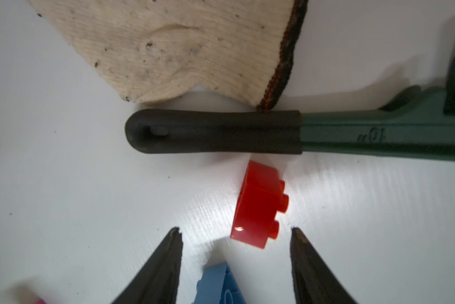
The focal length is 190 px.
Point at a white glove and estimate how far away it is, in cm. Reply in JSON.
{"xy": [166, 35], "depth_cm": 10.2}
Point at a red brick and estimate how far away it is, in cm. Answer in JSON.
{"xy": [259, 205], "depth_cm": 9.9}
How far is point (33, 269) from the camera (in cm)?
15.8
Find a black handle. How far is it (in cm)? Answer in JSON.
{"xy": [253, 132], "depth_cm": 10.3}
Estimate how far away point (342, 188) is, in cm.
12.0
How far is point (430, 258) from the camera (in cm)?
12.2
